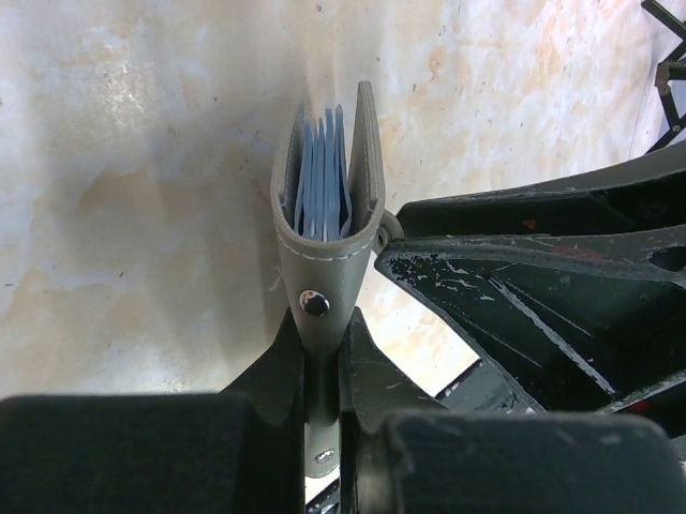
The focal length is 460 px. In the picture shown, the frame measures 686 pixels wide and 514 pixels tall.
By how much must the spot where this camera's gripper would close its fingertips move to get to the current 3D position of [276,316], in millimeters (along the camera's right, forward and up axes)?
(-21, 34, -4)

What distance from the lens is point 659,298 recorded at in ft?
0.408

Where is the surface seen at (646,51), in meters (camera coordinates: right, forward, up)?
(0.296, 0.458, 0.200)

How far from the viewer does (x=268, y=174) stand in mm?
160

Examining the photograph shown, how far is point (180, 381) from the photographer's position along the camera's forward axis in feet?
0.515

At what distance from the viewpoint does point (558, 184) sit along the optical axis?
14.9 cm

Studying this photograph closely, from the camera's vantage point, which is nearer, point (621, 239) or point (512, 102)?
point (621, 239)

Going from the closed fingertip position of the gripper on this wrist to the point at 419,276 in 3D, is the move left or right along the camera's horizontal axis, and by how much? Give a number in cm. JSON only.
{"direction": "right", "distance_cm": 2.9}

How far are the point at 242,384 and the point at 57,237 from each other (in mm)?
69

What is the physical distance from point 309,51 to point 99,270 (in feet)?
0.325

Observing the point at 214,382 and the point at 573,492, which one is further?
the point at 214,382

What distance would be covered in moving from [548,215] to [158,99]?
0.121 m

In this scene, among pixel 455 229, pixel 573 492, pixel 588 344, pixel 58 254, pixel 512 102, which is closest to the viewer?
pixel 573 492

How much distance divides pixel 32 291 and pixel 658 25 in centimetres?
57.1

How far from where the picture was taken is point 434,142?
0.756 feet

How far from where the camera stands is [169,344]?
150 millimetres

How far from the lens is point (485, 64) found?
9.65 inches

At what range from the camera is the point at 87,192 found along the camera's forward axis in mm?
118

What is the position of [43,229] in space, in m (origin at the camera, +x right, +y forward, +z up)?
(-0.075, 0.113, 0.007)

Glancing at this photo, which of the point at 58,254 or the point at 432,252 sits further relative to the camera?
the point at 432,252

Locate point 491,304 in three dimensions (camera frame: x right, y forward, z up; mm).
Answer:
(46, 145, -15)

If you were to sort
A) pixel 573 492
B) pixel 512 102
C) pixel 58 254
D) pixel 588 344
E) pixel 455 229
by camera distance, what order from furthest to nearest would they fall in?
pixel 512 102
pixel 455 229
pixel 588 344
pixel 58 254
pixel 573 492

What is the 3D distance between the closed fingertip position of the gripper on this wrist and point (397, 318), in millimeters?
107

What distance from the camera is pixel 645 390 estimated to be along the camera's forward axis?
0.415 ft

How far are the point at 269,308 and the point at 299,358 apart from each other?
0.264 ft

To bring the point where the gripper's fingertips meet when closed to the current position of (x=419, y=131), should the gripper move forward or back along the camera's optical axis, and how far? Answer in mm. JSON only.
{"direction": "forward", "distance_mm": 70}

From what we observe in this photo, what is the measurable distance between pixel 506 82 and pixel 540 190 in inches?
5.73
